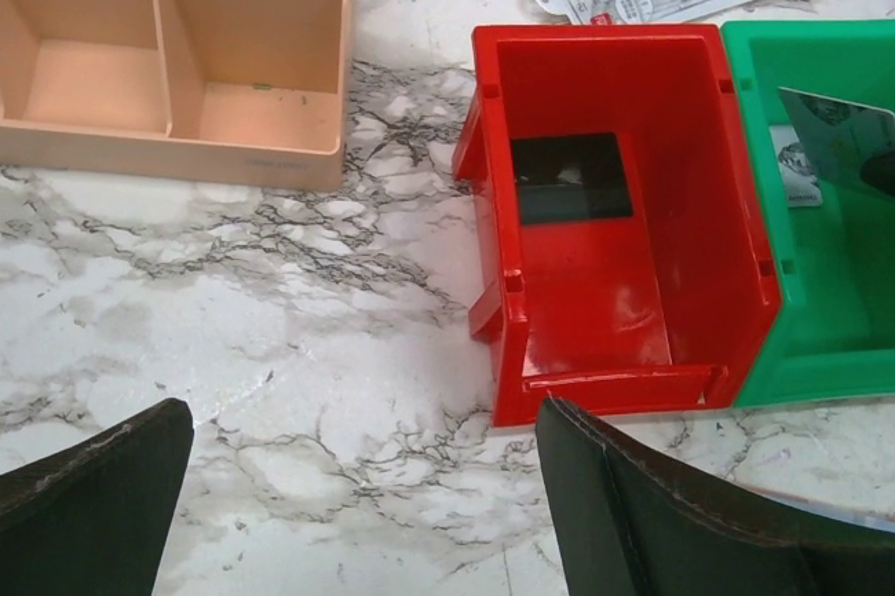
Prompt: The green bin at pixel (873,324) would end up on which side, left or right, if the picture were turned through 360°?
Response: right

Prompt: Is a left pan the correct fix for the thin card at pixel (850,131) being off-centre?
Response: no

